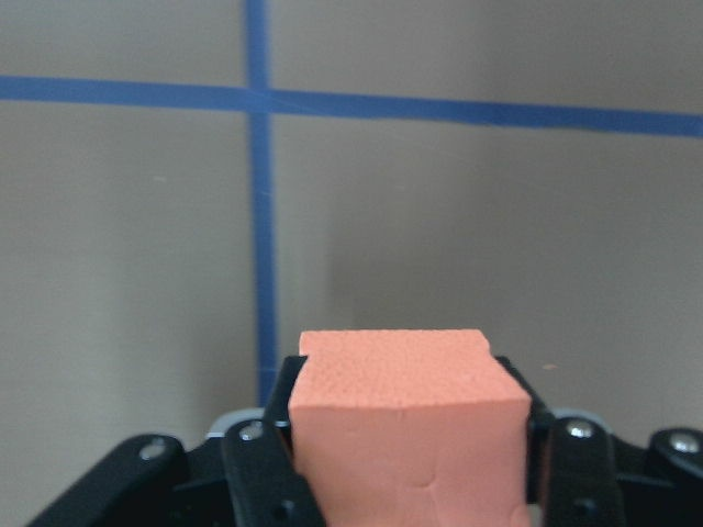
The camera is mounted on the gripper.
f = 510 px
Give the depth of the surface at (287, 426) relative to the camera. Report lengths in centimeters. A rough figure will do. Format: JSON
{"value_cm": 11}
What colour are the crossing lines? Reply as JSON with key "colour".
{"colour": "blue"}
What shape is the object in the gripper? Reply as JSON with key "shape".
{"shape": "block"}
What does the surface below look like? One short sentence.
It is a plain greyish surface with crossing strips of tape on it.
